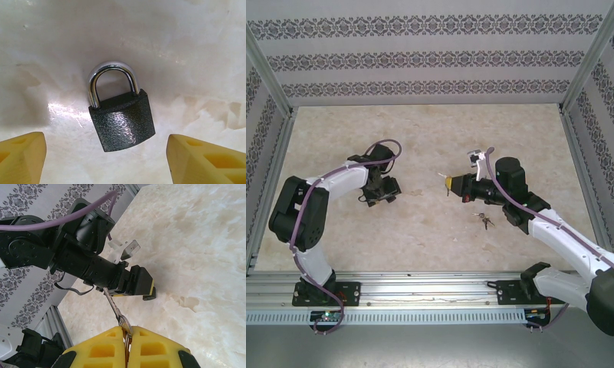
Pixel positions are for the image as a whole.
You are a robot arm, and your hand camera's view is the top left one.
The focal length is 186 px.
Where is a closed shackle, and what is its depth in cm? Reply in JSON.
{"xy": [110, 70], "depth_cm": 9.9}
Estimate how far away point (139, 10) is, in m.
0.091
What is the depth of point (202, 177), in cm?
6.2
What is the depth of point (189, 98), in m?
0.115
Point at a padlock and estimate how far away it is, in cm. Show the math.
Location: (122, 120)
Endpoints: (89, 114), (147, 94)
Apparent size = sqrt((147 - 89)^2 + (114 - 94)^2) = 61 px
Real size ≈ 3.3 cm
Distance = focal length * real size / apparent size = 186 * 3.3 / 61 = 10.1 cm
